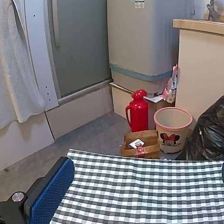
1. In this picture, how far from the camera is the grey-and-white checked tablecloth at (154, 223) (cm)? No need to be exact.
The depth is 28 cm.
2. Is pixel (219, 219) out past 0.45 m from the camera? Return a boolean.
false
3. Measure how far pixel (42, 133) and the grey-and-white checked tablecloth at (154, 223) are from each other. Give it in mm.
Straight line: 1126 mm.
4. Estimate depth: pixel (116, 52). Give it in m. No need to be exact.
It's roughly 1.24 m from the lens.
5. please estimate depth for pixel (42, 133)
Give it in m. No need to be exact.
1.24 m or so.
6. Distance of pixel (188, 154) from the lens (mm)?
Roughly 864 mm.
